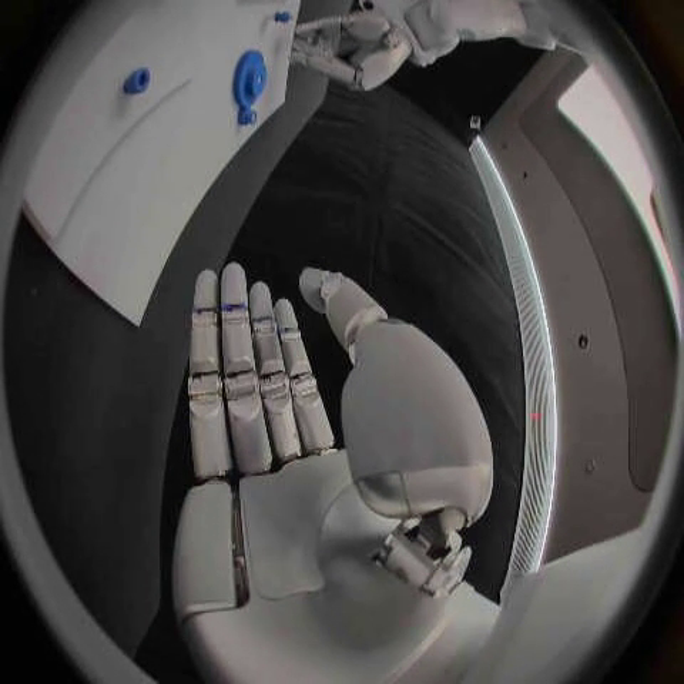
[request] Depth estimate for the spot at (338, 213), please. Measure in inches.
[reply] Roughly 27.8 inches
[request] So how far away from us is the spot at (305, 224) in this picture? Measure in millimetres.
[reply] Roughly 614 millimetres
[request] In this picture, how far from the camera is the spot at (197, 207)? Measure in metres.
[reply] Roughly 0.167 metres
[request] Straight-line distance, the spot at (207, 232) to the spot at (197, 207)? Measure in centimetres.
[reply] Roughly 4.9 centimetres
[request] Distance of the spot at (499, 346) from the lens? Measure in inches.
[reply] Roughly 39.3 inches
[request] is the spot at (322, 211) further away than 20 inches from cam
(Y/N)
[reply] Y
